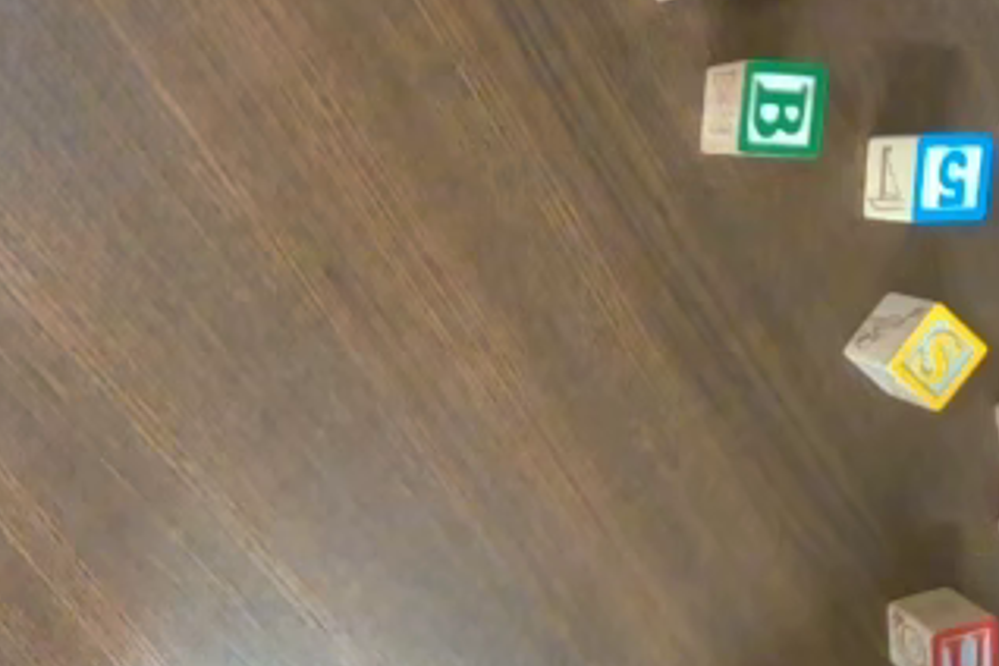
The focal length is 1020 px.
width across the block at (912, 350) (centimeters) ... 4
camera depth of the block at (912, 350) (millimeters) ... 370
